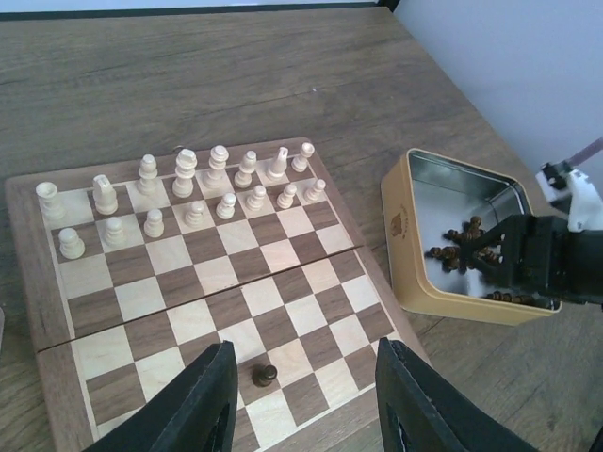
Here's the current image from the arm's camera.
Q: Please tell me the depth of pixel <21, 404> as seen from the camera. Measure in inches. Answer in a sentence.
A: In camera coordinates, pixel <21, 404> has a depth of 9.7 inches.
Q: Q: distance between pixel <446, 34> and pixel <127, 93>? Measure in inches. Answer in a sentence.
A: In the real scene, pixel <446, 34> and pixel <127, 93> are separated by 23.5 inches, point to point.
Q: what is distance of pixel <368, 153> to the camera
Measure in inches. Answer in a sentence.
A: The camera is separated from pixel <368, 153> by 19.4 inches.
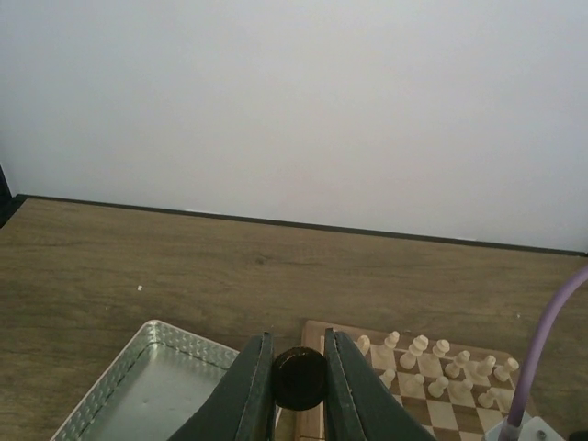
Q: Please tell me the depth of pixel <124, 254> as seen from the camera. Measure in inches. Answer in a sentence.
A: In camera coordinates, pixel <124, 254> has a depth of 20.7 inches.
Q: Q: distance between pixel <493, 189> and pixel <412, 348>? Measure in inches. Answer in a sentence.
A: In the real scene, pixel <493, 189> and pixel <412, 348> are separated by 16.1 inches, point to point.
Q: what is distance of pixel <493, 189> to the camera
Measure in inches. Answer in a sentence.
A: The camera is separated from pixel <493, 189> by 26.8 inches.
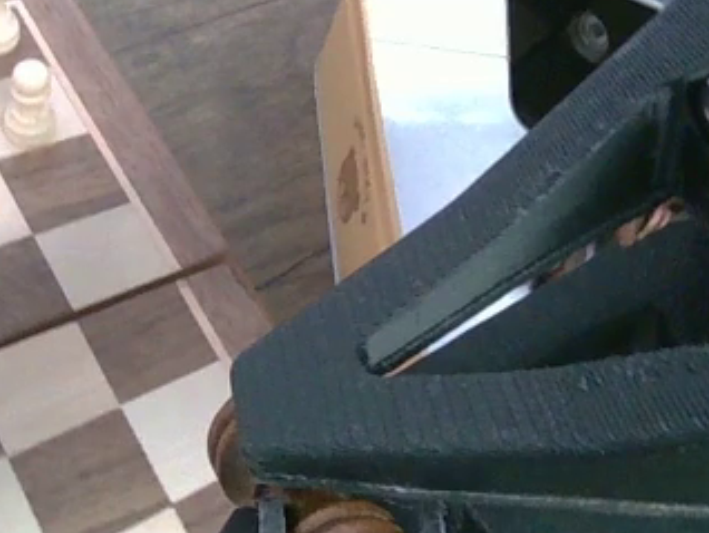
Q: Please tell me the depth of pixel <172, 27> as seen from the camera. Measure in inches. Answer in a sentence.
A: In camera coordinates, pixel <172, 27> has a depth of 13.6 inches.
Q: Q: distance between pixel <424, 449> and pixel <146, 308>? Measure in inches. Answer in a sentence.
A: In the real scene, pixel <424, 449> and pixel <146, 308> are separated by 7.0 inches, point to point.
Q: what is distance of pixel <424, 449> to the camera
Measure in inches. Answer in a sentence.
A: The camera is separated from pixel <424, 449> by 3.4 inches.
